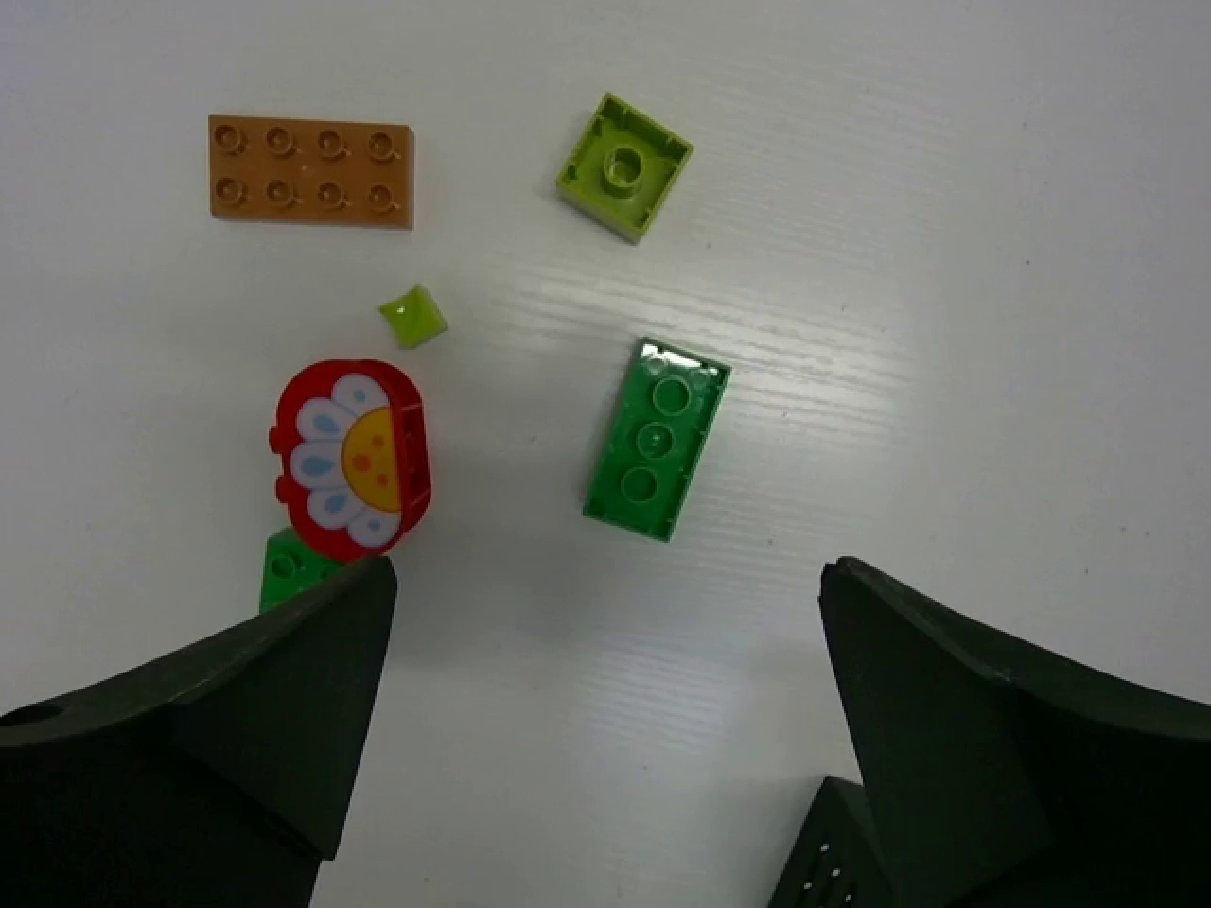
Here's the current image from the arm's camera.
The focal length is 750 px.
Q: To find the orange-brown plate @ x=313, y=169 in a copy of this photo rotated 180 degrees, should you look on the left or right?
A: Right.
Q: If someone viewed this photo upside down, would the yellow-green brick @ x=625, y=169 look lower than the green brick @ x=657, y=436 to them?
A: Yes.
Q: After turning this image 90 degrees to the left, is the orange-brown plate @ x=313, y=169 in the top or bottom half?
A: Bottom.
